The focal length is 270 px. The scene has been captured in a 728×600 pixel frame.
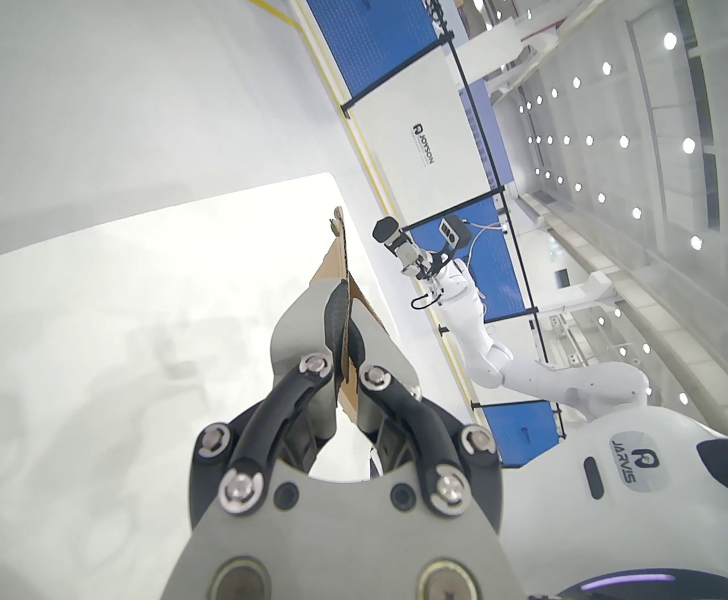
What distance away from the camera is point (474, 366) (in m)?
0.738

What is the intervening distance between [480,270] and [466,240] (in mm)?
2866

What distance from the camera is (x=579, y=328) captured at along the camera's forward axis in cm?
513.9

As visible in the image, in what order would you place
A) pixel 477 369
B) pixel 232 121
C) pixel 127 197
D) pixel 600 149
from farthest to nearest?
pixel 600 149
pixel 232 121
pixel 127 197
pixel 477 369

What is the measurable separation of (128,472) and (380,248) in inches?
104.62

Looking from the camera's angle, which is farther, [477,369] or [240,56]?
[240,56]

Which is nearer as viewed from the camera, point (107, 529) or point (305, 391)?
point (305, 391)

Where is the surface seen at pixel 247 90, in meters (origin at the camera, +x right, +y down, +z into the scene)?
(-0.595, -1.269, 1.548)

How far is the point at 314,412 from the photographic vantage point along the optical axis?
0.087m

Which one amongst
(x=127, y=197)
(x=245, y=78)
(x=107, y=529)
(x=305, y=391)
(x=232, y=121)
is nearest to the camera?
(x=305, y=391)

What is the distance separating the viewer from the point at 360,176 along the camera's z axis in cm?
280.2

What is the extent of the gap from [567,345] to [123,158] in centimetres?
662.5

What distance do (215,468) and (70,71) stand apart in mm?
1381

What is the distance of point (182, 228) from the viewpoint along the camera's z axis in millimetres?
345

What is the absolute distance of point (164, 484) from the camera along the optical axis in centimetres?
25.7

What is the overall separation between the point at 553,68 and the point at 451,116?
4527mm

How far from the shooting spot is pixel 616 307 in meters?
4.621

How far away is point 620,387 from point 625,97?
561.6cm

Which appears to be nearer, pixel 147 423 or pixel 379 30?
pixel 147 423

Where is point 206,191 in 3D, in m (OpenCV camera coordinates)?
(-0.606, -0.489, 1.147)

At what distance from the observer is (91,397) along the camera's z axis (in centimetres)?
22.7

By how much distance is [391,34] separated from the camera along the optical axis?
239.4cm

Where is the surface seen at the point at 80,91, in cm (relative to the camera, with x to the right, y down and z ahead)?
(-87.6, -69.9, 78.8)
